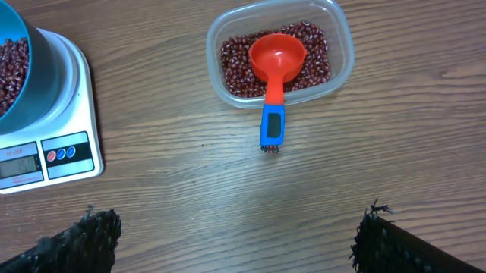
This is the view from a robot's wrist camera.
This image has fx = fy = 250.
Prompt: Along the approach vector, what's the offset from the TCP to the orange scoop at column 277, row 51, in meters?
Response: Around 0.261 meters to go.

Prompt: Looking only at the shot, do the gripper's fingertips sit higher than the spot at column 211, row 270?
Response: Yep.

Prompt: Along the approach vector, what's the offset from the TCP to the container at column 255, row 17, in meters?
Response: Around 0.252 meters to go.

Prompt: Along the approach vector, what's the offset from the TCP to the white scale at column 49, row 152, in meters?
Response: Around 0.220 meters to go.

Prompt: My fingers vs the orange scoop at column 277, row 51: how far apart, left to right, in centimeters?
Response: 4.5 centimeters to the right, more or less.

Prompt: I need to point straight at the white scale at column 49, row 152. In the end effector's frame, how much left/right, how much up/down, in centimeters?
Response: You'd move 26.3 centimeters to the left and 8.8 centimeters down.

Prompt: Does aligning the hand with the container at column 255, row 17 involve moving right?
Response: Yep

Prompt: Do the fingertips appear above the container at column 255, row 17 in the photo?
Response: Nope.

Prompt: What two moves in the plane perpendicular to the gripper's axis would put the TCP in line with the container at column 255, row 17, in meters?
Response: To line the gripper up with the container at column 255, row 17 in its own frame, it should move 0.016 meters to the right and 0.077 meters up.

